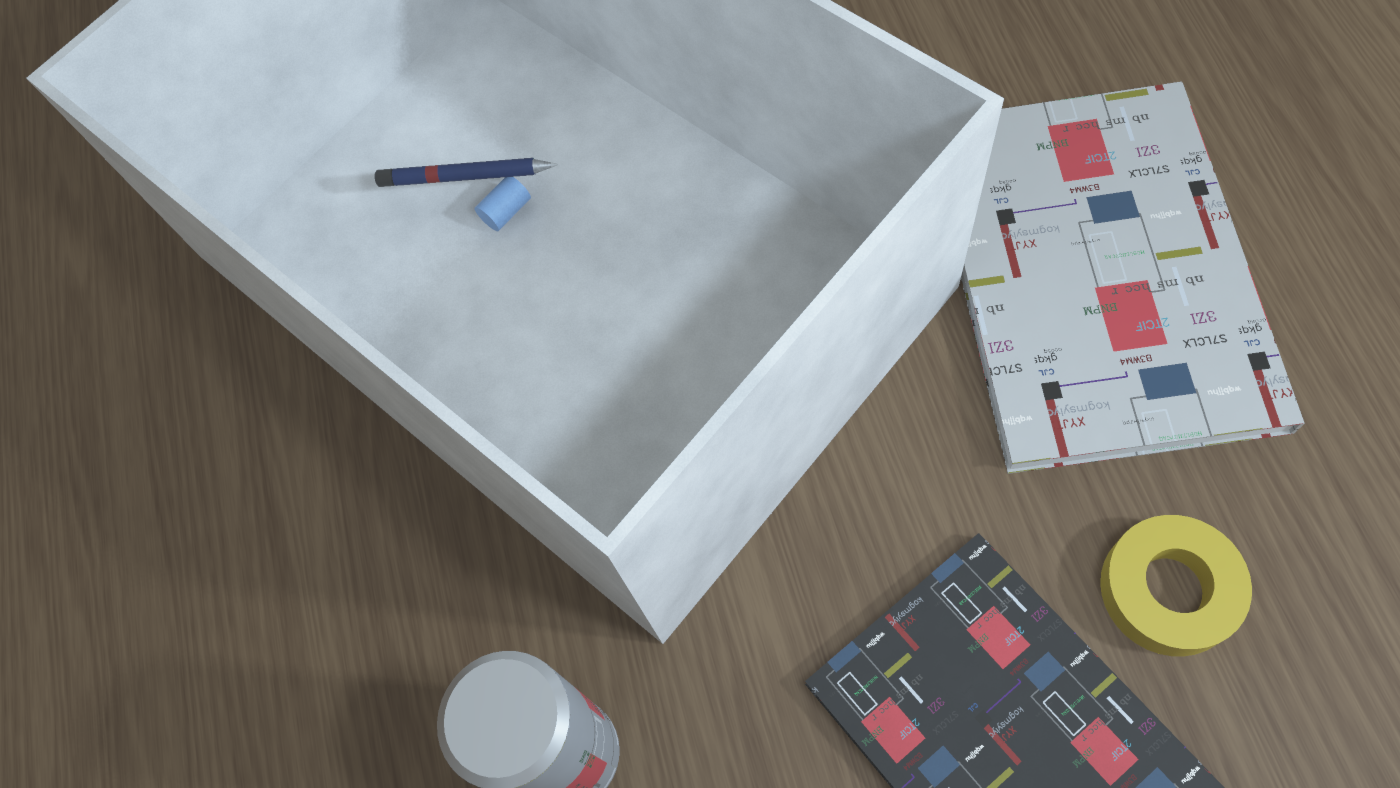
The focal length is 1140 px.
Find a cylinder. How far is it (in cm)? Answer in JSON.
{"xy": [502, 203], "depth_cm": 67.6}
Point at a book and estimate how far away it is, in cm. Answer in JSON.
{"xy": [1116, 288], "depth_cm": 62.3}
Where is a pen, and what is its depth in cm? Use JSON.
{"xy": [460, 172], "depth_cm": 67.5}
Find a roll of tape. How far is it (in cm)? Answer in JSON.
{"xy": [1208, 566], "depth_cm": 55.7}
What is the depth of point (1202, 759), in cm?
54.0
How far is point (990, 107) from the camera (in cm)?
49.3
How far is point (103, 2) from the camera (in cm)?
79.8
